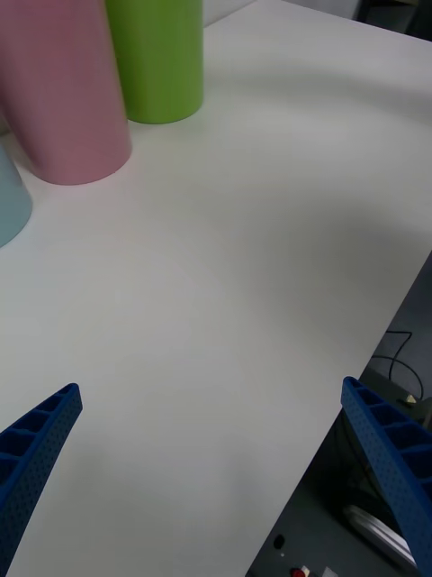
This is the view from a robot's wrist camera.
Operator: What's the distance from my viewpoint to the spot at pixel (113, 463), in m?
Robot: about 0.281 meters
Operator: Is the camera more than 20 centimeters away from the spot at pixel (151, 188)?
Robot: yes
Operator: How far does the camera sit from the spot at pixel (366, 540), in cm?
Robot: about 78.3 centimeters
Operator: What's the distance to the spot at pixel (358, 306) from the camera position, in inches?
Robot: about 13.9 inches
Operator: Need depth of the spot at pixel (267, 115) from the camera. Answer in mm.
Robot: about 559 millimeters
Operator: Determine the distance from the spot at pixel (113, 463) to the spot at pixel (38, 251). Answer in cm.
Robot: about 25.4 centimeters
